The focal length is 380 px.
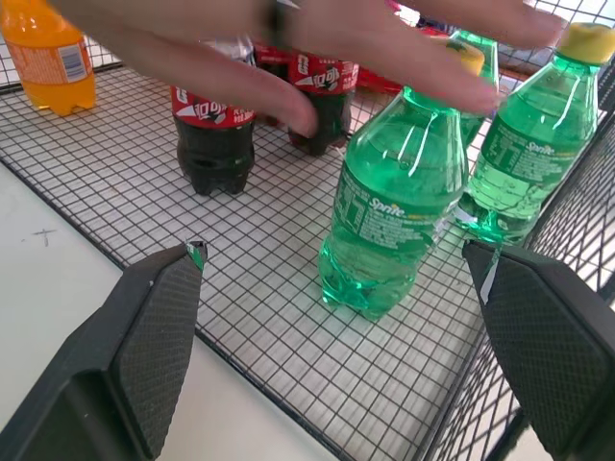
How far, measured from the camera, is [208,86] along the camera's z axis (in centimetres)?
14.5

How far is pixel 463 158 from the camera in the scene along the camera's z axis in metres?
0.180

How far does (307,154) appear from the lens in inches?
15.20

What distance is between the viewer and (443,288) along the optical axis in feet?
0.926

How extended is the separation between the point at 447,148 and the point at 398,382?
13.8 cm

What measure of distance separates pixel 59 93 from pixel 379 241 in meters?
0.341

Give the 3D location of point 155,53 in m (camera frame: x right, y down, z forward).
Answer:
(-0.052, -0.062, 0.132)

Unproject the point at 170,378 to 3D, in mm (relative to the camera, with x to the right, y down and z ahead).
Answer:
(-26, 30, 75)

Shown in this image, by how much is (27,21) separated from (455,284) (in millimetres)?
400

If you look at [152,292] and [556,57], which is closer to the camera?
[152,292]

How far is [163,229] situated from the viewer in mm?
287

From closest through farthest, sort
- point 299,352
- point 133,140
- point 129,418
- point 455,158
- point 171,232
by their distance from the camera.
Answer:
point 129,418
point 455,158
point 299,352
point 171,232
point 133,140

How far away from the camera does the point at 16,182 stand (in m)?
0.304

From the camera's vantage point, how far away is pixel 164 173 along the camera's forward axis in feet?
1.104

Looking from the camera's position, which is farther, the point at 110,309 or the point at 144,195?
the point at 144,195

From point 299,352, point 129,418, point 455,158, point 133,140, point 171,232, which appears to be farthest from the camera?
point 133,140

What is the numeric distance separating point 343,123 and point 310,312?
0.645 ft

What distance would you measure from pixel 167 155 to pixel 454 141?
0.271 m

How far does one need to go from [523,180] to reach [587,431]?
24.3 cm

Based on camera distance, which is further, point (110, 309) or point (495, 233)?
point (495, 233)

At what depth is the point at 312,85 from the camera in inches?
12.53

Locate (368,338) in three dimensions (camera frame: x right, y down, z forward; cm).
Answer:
(4.2, 7.0, 24.2)

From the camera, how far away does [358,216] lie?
7.51 inches
